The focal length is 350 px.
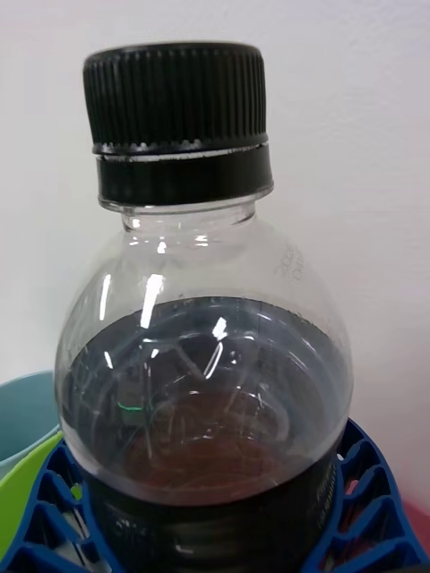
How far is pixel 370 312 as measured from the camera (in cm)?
25.3

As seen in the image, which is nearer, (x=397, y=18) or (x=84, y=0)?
(x=397, y=18)

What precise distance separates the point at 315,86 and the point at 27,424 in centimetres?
47.1

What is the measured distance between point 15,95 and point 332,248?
0.30 m

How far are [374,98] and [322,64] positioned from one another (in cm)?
3.7

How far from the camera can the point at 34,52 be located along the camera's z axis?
0.28 meters

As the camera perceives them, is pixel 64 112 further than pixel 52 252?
No

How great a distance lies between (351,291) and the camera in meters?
0.25

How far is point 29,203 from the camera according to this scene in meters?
0.36

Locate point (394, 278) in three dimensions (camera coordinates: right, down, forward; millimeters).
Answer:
(123, -7, 234)

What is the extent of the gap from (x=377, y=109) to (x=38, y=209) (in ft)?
1.02

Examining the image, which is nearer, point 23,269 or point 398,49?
point 398,49

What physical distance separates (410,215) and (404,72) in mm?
78

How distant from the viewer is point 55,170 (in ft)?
1.04

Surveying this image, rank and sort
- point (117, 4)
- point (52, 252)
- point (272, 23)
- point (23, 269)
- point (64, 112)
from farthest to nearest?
point (23, 269) > point (52, 252) > point (64, 112) > point (117, 4) > point (272, 23)

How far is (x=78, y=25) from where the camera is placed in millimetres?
251

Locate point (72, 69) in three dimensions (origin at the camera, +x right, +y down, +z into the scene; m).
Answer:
(-0.107, -0.170, 0.268)

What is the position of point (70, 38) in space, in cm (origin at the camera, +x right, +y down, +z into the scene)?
(-10.5, -18.6, 25.9)

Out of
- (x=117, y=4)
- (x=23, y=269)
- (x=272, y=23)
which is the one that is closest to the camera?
(x=272, y=23)

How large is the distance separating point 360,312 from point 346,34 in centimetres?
17.4

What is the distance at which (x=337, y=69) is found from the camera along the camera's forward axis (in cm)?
20.1

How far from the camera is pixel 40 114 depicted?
0.30 meters

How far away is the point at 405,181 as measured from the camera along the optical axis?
0.21 m
